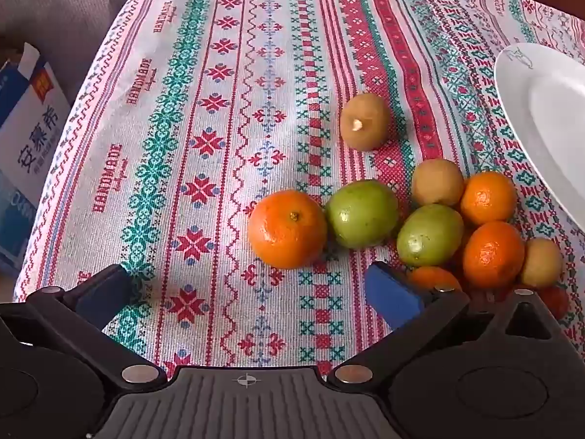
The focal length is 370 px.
How about the orange located at x=286, y=225, does it exceed 0.02 metres across?
A: No B: Yes
Answer:
B
From where the camera stands, is the brown round fruit located at x=365, y=116 or the orange located at x=286, y=225 closer?
A: the brown round fruit B: the orange
Answer:
B
